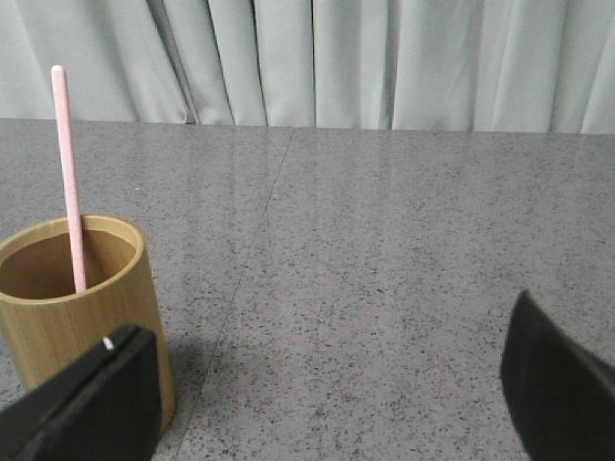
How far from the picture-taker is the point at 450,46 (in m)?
0.705

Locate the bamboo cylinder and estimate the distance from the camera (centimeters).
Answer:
[71, 312], 27.1 centimeters

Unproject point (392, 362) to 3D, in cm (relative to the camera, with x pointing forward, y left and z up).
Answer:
(40.1, -6.2, -9.6)

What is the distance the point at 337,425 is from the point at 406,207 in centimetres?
28.7

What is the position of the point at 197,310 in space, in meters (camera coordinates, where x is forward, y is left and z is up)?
(0.454, 0.091, -0.065)

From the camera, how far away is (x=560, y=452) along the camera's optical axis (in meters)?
0.092

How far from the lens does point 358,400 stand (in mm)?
373

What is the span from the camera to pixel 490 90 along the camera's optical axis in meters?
0.728

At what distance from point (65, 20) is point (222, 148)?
27.6 centimetres

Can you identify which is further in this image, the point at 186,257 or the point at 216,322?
the point at 186,257

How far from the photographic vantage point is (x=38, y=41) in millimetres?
760

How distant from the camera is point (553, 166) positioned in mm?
660

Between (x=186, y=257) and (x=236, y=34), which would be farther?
(x=236, y=34)

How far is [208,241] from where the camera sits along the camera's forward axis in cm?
53.9

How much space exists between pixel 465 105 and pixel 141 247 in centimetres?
56.8

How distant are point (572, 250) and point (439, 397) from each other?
23.2 centimetres

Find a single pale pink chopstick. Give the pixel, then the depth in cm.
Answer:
(69,169), 32.0 cm

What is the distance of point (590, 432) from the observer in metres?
0.082

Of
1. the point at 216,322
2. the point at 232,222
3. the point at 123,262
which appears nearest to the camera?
the point at 123,262
